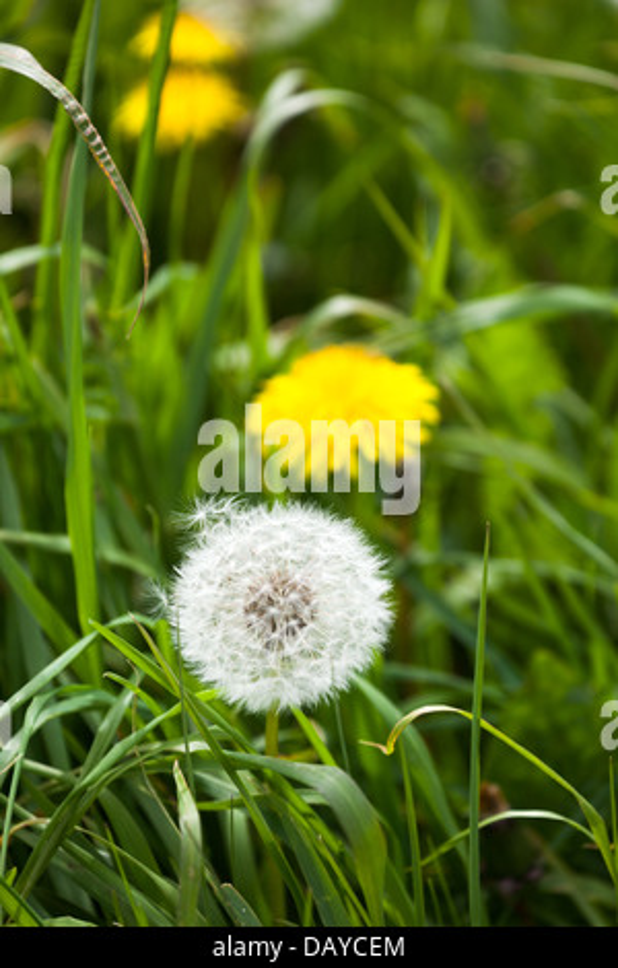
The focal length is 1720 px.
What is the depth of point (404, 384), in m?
0.424
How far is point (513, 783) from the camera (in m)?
0.384
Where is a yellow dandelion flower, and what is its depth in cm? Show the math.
Position in the image: (347, 408)
Opposite edges: (248, 415), (435, 404)
Size in the image = sqrt((435 - 248)^2 + (415 - 404)^2) = 187 px
Actual size: about 4.5 cm
Depth = focal length * actual size / size in the image = 1720 * 4.5 / 187 = 41.4 cm
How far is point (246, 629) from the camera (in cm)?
31.7
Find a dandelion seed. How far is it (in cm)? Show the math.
Position in the image: (277, 604)
Opposite edges: (176, 575), (386, 635)
Size in the image = sqrt((386 - 176)^2 + (635 - 575)^2) = 218 px
Actual size: about 4.1 cm
Depth = focal length * actual size / size in the image = 1720 * 4.1 / 218 = 32.3 cm
